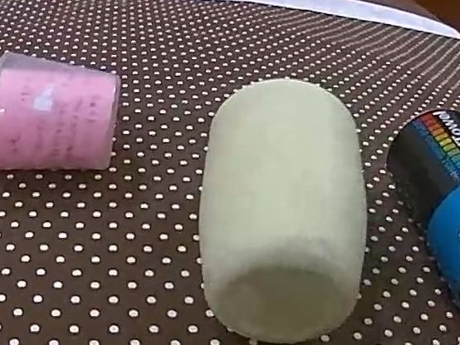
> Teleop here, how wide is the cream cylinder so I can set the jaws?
around 0.069 metres
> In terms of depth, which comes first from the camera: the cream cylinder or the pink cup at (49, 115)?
the cream cylinder
